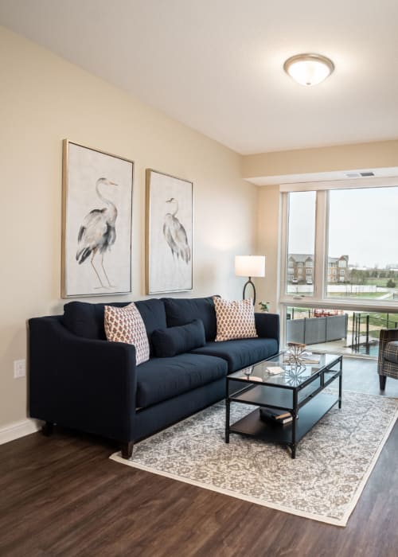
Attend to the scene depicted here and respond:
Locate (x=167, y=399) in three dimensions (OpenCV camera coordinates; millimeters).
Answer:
(-215, 828, 3225)

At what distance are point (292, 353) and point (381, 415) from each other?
857 mm

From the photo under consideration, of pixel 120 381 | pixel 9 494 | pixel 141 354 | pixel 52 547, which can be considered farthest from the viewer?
pixel 141 354

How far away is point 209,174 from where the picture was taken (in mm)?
5648

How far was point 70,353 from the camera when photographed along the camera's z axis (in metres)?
3.10

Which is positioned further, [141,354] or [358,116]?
[358,116]

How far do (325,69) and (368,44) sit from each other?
36cm

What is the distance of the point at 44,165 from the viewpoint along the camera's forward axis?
3432mm

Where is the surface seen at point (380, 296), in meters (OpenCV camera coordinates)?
(2.39, 0.24, 6.22)

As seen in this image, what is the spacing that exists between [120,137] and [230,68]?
115 centimetres

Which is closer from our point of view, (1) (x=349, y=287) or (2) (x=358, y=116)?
(2) (x=358, y=116)

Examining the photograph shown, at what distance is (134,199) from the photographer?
440 cm

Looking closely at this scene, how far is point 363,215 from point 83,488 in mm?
5126

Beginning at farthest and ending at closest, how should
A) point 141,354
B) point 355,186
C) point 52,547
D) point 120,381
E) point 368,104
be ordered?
1. point 355,186
2. point 368,104
3. point 141,354
4. point 120,381
5. point 52,547

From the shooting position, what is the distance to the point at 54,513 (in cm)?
227

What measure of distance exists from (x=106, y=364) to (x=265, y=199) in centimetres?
460

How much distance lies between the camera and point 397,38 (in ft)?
10.3

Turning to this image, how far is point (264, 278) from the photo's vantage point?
6.89 m

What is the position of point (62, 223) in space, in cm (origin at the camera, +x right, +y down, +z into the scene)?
(-104, -41, 359)

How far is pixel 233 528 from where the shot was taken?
7.12ft

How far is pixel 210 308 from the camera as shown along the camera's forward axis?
195 inches

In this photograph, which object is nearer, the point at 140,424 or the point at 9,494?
the point at 9,494

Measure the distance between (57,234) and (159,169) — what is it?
61.1 inches
